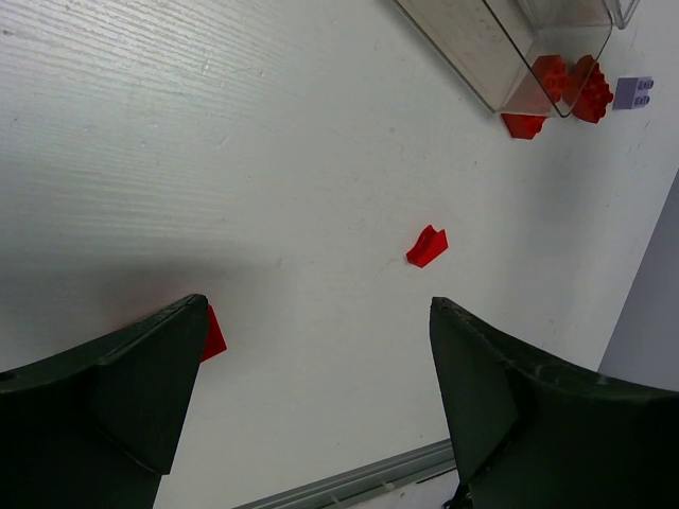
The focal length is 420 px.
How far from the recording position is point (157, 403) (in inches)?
4.28

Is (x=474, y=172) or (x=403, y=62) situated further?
(x=474, y=172)

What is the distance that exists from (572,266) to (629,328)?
295 mm

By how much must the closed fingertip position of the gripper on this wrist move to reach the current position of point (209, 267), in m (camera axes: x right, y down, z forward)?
(-0.068, -0.011, 0.100)

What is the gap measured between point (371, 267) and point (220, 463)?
183mm

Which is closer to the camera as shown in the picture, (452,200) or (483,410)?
(483,410)

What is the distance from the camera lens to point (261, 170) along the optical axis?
248 mm

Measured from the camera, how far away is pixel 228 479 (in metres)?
0.311

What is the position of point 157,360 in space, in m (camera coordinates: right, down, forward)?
(-0.045, 0.027, 0.108)

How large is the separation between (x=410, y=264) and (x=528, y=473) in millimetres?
277

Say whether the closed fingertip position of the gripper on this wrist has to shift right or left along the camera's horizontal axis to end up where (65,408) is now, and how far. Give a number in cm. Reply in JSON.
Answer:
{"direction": "left", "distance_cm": 4.1}

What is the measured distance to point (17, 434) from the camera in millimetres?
61

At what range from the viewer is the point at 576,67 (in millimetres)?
330

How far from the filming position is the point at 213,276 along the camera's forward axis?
0.829ft

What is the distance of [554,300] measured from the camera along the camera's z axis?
518 millimetres

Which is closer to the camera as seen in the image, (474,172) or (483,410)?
(483,410)

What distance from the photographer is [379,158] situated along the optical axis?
0.968 feet

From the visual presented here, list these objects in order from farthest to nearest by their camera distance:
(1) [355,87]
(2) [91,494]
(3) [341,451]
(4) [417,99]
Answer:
(3) [341,451]
(4) [417,99]
(1) [355,87]
(2) [91,494]

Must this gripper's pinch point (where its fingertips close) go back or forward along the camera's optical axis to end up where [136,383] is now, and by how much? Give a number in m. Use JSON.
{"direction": "back", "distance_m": 0.052}

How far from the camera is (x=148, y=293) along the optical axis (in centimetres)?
23.3

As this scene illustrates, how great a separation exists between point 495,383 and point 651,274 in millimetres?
768

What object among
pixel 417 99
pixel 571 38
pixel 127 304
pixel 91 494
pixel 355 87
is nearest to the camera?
pixel 91 494

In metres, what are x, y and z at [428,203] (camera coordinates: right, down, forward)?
(0.078, -0.045, 0.336)

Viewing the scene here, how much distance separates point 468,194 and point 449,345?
26.6 cm

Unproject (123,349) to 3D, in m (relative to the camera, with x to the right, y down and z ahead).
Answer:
(-0.047, 0.020, 0.093)

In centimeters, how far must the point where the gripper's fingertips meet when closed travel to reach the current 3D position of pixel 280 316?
14.6
